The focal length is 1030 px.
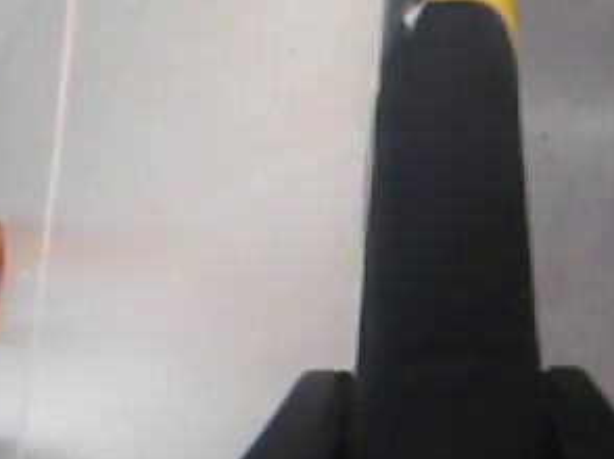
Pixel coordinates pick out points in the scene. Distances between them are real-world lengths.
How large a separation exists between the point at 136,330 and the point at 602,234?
0.323 meters

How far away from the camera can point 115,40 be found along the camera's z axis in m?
0.590

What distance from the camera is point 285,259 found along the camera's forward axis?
33.1 cm

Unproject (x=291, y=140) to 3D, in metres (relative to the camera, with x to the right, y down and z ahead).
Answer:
(-0.005, -0.029, 0.338)

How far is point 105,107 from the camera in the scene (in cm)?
59.1

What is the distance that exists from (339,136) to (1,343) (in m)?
0.571

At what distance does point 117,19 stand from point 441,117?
0.514m

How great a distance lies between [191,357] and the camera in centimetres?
40.2

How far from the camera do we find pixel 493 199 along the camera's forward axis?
99 mm

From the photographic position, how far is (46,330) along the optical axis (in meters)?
0.663

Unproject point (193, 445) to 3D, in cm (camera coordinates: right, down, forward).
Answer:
(-4.0, 7.8, 38.8)

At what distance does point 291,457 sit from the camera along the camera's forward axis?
96 mm

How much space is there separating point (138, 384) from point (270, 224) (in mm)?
148

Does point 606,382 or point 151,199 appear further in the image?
point 151,199

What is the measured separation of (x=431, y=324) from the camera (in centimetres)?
9.4

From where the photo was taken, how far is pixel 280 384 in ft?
1.059

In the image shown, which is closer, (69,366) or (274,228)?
(274,228)

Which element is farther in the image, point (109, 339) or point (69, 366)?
point (69, 366)

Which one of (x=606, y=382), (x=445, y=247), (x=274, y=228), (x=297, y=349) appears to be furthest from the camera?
(x=274, y=228)

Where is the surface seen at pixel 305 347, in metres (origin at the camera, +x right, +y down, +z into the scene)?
(0.000, 0.035, 0.308)

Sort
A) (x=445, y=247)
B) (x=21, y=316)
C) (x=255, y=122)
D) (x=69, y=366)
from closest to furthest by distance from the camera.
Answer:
1. (x=445, y=247)
2. (x=255, y=122)
3. (x=69, y=366)
4. (x=21, y=316)

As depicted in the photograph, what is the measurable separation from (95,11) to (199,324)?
318 mm
